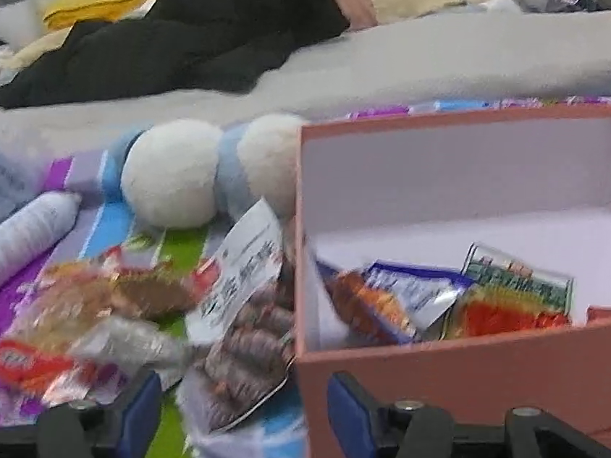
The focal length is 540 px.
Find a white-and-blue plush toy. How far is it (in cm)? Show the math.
Position in the image: (184, 173)
Opposite edges: (206, 122), (212, 219)
Apparent span = √((212 − 206)² + (219 − 122)²) = 97 px
Physical span ≈ 10.8 cm
Depth = focal length × physical span / apparent span = 540 × 10.8 / 97 = 60.1 cm
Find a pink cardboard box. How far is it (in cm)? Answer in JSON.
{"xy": [587, 192], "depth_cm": 48.6}
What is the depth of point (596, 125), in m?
0.448
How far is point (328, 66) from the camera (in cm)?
84.8
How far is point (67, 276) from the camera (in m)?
0.546
